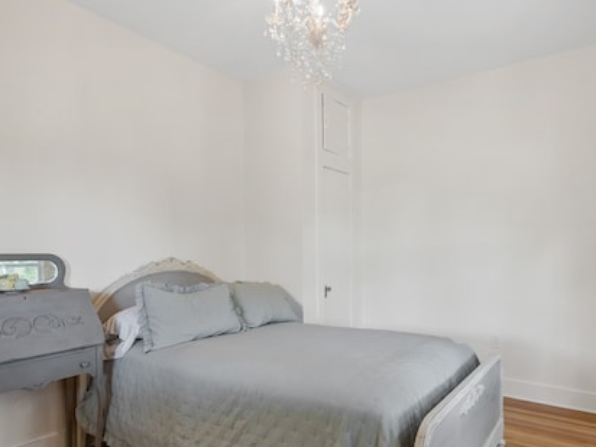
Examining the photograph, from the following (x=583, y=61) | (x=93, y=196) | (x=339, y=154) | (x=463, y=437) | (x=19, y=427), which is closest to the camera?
(x=463, y=437)

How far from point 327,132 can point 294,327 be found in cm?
182

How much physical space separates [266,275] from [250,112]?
1.47 meters

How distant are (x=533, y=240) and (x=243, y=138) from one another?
255cm

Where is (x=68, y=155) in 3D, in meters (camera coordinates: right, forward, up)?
(-1.41, 2.69, 0.41)

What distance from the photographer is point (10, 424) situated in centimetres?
233

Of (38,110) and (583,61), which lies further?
(583,61)

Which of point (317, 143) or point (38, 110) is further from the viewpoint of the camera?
point (317, 143)

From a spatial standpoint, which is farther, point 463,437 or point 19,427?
point 19,427

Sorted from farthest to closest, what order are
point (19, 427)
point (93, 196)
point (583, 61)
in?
point (583, 61) → point (93, 196) → point (19, 427)

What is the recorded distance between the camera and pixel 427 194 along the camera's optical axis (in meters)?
4.08

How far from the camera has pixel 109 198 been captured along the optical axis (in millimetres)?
2898

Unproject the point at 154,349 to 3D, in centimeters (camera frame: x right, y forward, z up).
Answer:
(-77, 236, -68)

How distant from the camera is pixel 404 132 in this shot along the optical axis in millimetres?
4234

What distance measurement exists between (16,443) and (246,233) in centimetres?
224

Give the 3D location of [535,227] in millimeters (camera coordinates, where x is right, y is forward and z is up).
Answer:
(1851, 3568, -36)

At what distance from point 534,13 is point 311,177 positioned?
1.88 m

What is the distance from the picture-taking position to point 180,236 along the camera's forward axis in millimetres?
3408

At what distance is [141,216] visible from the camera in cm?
311

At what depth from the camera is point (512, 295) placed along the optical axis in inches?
143

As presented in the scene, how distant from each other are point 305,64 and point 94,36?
1.44 m

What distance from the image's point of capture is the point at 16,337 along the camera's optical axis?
1.99 metres

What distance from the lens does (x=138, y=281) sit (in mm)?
2947
